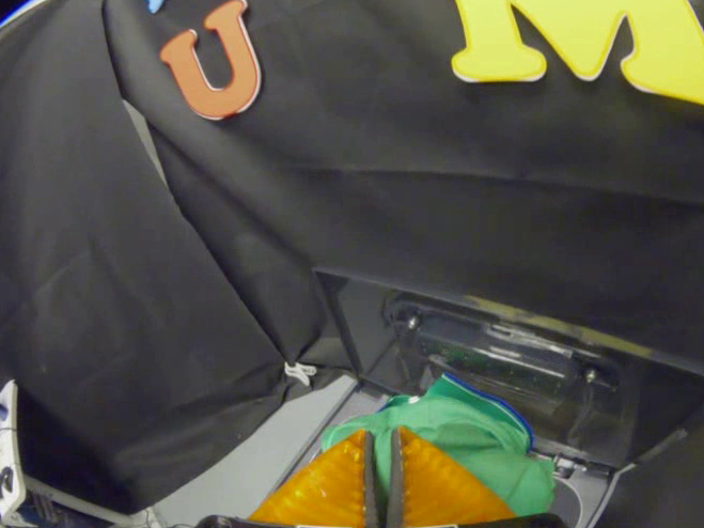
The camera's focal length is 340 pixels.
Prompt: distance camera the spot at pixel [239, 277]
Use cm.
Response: That's 107.8 cm.

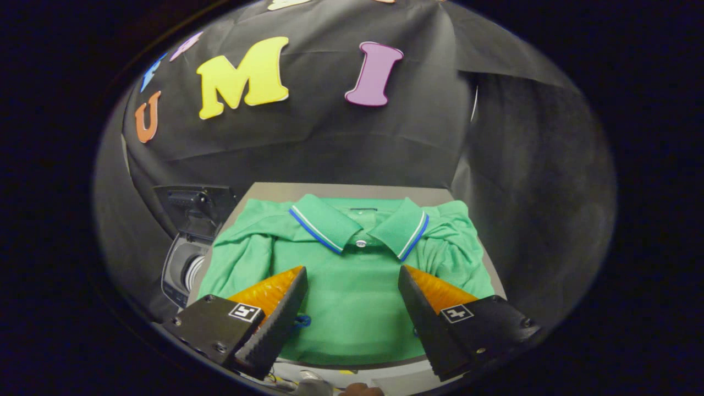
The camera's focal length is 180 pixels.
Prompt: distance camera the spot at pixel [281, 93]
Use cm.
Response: That's 40.4 cm.

